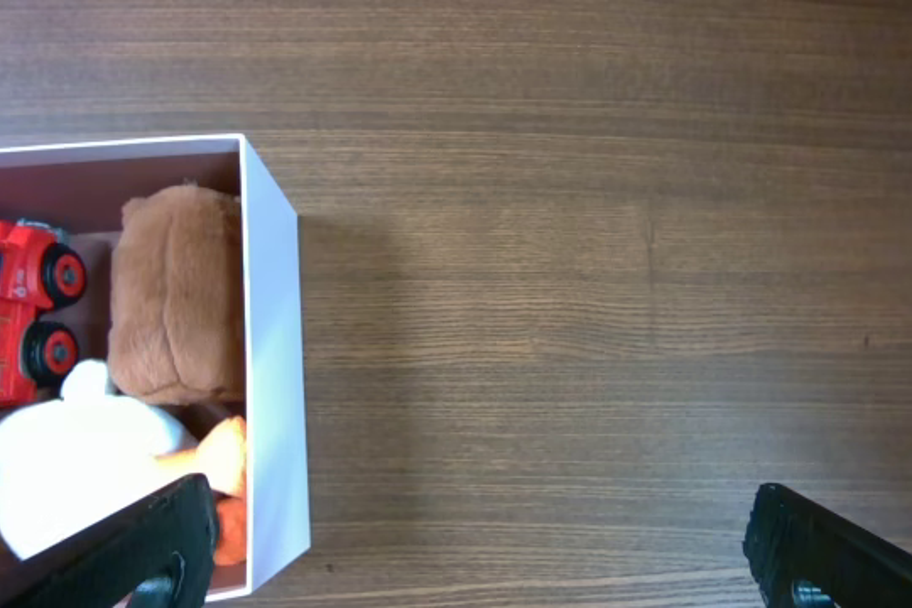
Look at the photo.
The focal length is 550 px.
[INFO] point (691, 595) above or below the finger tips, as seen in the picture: below
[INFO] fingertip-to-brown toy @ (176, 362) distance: 0.194 m
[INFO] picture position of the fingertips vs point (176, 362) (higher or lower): lower
